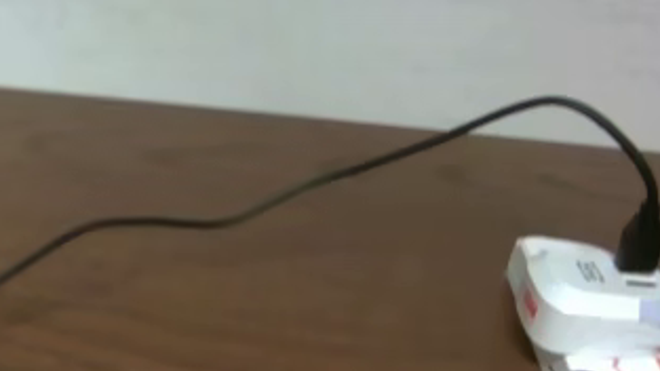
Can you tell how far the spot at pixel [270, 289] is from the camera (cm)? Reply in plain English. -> It's about 39.6 centimetres away.
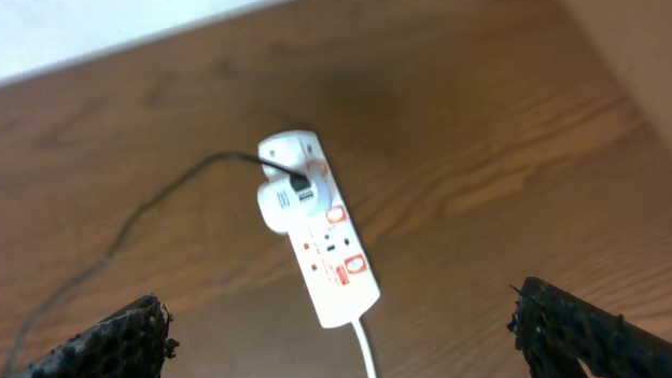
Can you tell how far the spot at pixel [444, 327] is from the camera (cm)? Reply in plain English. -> It's about 35.7 centimetres away.
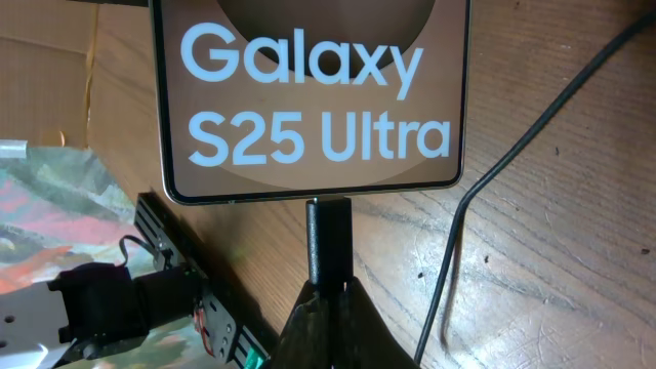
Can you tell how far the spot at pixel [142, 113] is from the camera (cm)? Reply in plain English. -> It's about 54.5 centimetres away.
